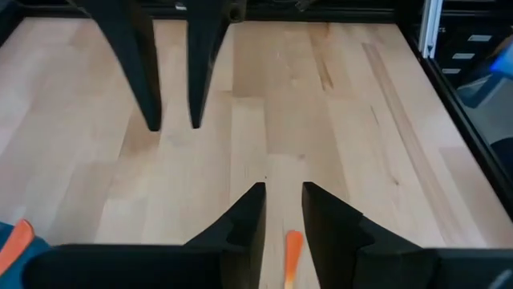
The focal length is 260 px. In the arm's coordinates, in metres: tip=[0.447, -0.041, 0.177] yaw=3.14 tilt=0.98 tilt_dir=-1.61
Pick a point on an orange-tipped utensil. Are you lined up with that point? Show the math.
Orange-tipped utensil: at (294, 236)
Spot straight below the gripper: (260, 275)
Gap right in the picture ≈ 0.037 m
Gap up in the picture ≈ 0.037 m
Picture right, in the arm's axes = (cos(yaw), sin(yaw)) = (cos(3.14), sin(3.14)) = (-1.000, 0.002)
Picture up, in the arm's axes = (-sin(yaw), cos(yaw)) = (-0.002, -1.000)
Move = gap right · picture right + gap up · picture up = 0.037 · (-1.000, 0.002) + 0.037 · (-0.002, -1.000) = (-0.037, -0.037) m
Goal = tip + move = (0.447, -0.041) + (-0.037, -0.037) = (0.410, -0.078) m
Length of the move = √((-0.037)² + (-0.037)²) = 0.052 m
Lined up (within 0.02 m)? 0.052 ≥ 0.02, so no
